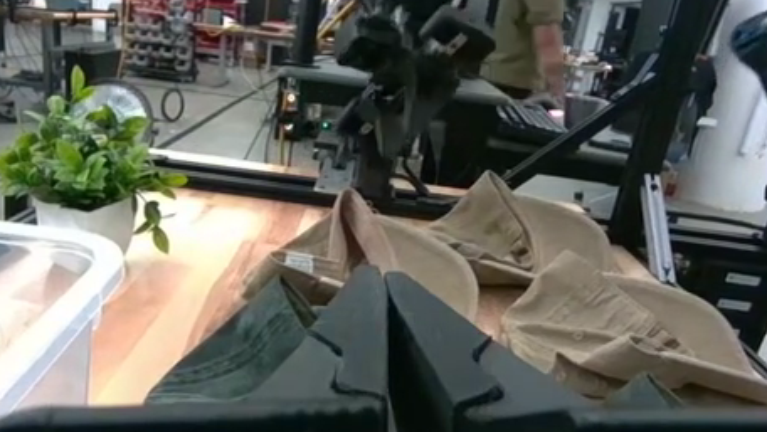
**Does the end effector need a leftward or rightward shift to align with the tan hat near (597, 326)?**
right

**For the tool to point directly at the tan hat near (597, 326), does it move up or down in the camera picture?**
down

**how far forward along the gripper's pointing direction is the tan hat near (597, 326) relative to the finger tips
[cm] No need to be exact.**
approximately 31 centimeters

